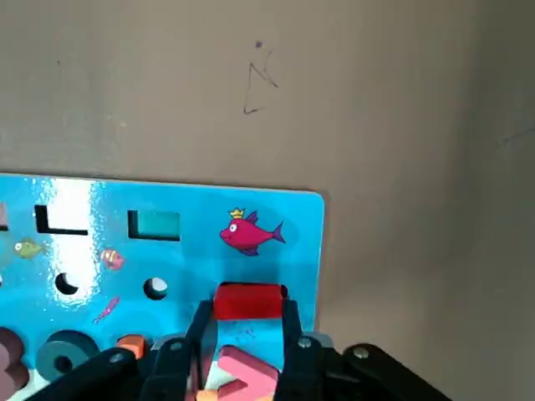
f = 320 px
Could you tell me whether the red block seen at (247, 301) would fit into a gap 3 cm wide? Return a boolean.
True

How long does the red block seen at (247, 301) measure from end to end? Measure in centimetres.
3.3

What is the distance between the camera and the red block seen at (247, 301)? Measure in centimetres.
14.8

